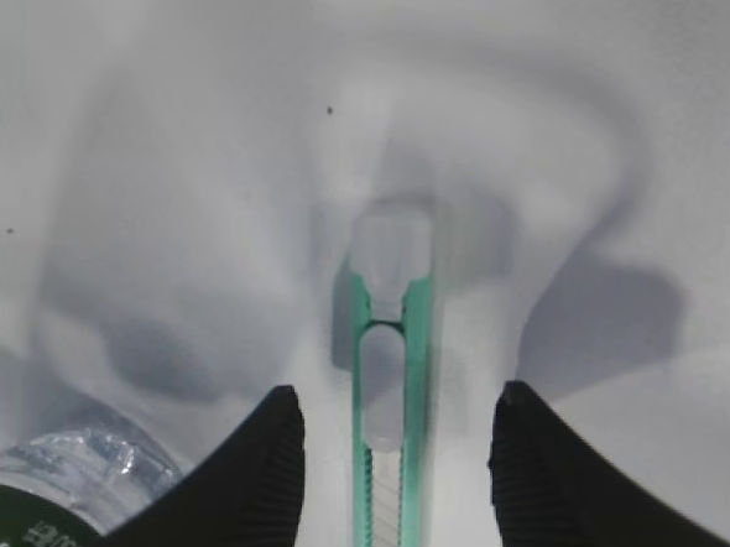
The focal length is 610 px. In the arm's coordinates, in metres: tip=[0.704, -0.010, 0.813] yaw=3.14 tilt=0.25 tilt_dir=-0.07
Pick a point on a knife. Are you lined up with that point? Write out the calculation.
Knife: pixel (390, 435)
Going straight down, the gripper lands at: (394, 395)
Offset right in the image: about 0.000 m
Offset up in the image: about -0.009 m
Image right, in the arm's axes = (cos(yaw), sin(yaw)) = (cos(3.14), sin(3.14)) = (-1.000, 0.002)
Image up, in the arm's axes = (-sin(yaw), cos(yaw)) = (-0.002, -1.000)
Move = offset right * image right + offset up * image up = 0.000 * (-1.000, 0.002) + (-0.009) * (-0.002, -1.000) = (0.000, 0.009) m
Goal = tip + move = (0.704, -0.010) + (0.000, 0.009) = (0.704, -0.001) m
Distance to move = sqrt(0.000^2 + 0.009^2) = 0.009 m
Lined up (within 0.02 m)? 0.009 < 0.02, so yes
